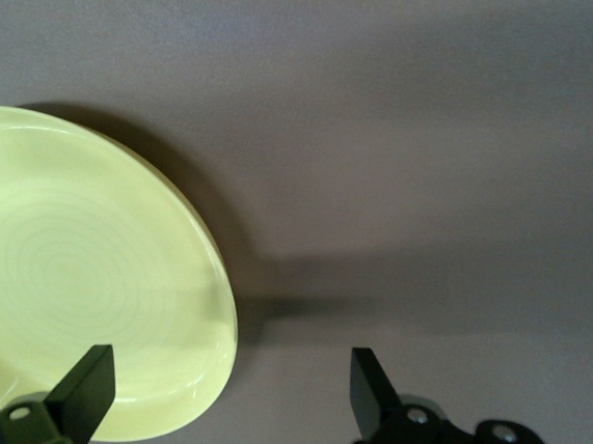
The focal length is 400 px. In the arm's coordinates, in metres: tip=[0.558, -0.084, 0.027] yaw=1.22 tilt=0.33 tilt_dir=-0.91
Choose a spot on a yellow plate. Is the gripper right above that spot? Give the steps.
Yellow plate: pixel (65, 246)
Spot straight below the gripper: (251, 310)
Offset right in the picture ≈ -0.090 m
Offset up in the picture ≈ 0.029 m
Picture right, in the arm's axes = (cos(yaw), sin(yaw)) = (cos(1.22), sin(1.22)) = (0.344, 0.939)
Picture up, in the arm's axes = (-sin(yaw), cos(yaw)) = (-0.939, 0.344)
Move = offset right × picture right + offset up × picture up = -0.090 × (0.344, 0.939) + 0.029 × (-0.939, 0.344) = (-0.058, -0.075) m
New position = tip + move = (0.558, -0.084) + (-0.058, -0.075) = (0.500, -0.159) m
Distance to move = √((-0.058)² + (-0.075)²) = 0.095 m
Lined up (within 0.02 m)? 0.095 ≥ 0.02, so no
